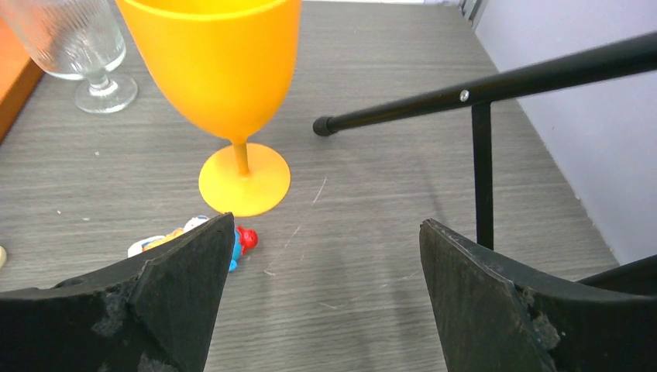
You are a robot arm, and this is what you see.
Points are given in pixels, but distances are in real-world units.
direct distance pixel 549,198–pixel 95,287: 34.0 cm
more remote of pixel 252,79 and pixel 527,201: Pixel 527,201
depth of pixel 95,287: 6.9 cm
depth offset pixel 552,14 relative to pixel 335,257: 12.7 cm
